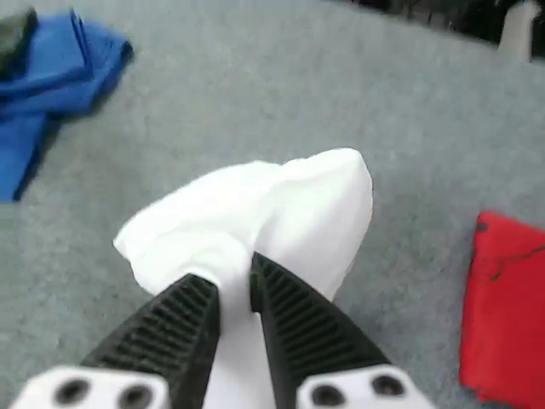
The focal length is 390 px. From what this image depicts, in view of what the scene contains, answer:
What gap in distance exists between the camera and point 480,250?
0.325m

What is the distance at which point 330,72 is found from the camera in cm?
39.1

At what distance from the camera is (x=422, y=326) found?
1.066 feet

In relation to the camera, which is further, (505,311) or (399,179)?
(399,179)

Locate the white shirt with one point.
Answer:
(272, 210)

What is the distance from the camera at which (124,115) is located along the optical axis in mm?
385

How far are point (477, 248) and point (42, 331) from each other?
1.234 feet

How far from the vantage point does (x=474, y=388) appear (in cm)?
29.9

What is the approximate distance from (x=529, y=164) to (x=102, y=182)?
0.399 meters

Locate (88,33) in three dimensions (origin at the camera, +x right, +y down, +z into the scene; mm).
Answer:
(-183, -169, 397)

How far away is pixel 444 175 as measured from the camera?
1.179ft

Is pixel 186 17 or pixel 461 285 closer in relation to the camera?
pixel 461 285

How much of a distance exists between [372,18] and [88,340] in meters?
0.412

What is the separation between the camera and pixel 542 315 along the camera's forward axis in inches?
12.11

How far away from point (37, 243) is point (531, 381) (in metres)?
0.423

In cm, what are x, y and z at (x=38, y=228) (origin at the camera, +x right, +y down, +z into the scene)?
(-21.0, 2.7, 35.6)

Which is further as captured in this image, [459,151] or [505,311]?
[459,151]

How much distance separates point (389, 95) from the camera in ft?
1.256
